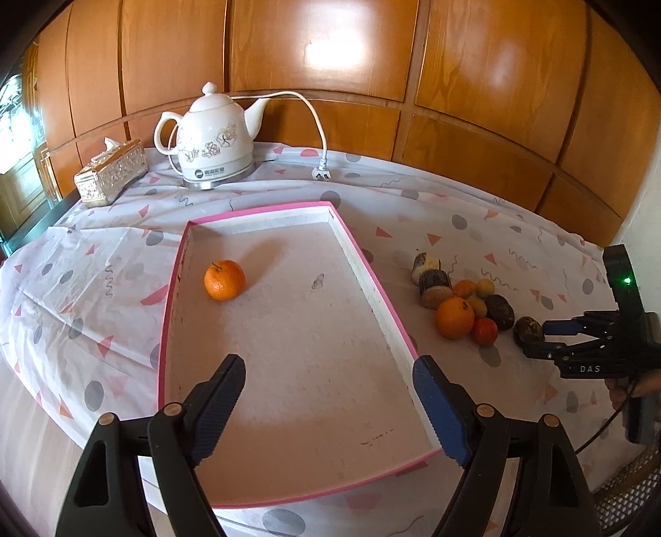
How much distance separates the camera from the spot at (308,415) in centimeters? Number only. 16.2
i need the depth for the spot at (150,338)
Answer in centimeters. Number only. 19.2
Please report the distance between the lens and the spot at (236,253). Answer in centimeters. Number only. 28.2
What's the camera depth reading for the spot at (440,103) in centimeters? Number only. 39.1
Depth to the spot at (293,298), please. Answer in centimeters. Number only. 24.1
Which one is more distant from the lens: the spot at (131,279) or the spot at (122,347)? spot at (131,279)
